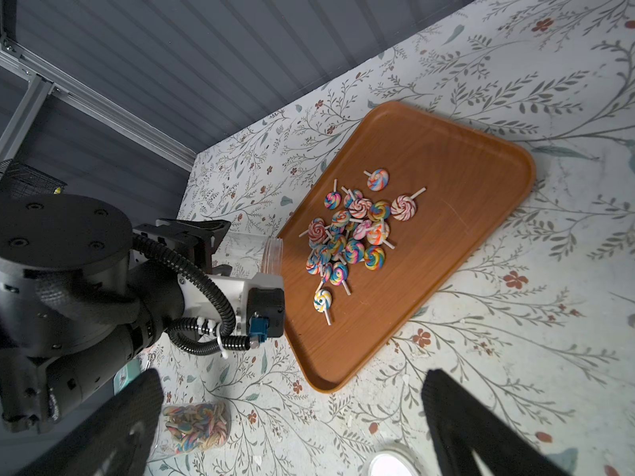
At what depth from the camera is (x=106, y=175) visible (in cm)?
66.6

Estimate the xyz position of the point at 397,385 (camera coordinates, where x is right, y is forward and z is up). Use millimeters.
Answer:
(76, 264, -131)

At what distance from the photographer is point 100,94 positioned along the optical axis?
2.074 ft

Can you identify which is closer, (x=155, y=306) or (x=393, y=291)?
(x=155, y=306)

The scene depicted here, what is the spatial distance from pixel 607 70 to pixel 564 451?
27.7cm

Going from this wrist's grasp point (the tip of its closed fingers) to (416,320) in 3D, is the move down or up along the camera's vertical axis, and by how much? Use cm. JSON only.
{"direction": "down", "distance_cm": 2.6}

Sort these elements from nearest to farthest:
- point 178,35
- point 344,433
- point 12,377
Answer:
point 12,377, point 344,433, point 178,35

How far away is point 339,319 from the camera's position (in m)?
0.32

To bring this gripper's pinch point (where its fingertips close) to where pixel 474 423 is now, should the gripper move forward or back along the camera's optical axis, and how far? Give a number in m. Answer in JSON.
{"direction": "back", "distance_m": 0.022}

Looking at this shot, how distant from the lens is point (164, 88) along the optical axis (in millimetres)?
578

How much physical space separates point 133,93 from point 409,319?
75.3 cm

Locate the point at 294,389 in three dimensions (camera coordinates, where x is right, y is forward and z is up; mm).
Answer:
(-30, 333, -176)

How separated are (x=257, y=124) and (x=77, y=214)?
535mm

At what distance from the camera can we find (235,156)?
2.066ft

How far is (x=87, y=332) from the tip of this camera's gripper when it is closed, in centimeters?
11.3

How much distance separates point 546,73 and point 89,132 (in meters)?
0.90

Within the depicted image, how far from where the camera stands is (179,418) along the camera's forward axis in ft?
1.11

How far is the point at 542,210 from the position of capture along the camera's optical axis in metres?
0.24

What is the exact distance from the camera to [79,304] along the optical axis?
112mm

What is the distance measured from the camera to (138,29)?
453mm

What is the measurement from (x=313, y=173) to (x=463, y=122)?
0.700 ft

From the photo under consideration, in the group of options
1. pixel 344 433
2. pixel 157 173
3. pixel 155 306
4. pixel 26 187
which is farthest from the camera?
pixel 157 173

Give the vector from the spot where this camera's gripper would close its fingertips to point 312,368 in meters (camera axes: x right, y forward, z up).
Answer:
(0.000, 0.226, -0.096)

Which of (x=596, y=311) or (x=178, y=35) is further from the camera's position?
(x=178, y=35)

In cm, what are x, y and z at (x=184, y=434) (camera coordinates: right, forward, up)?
(-17.1, 33.3, -23.5)

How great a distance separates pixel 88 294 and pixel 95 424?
0.07m

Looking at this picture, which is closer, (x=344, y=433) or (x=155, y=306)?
(x=155, y=306)
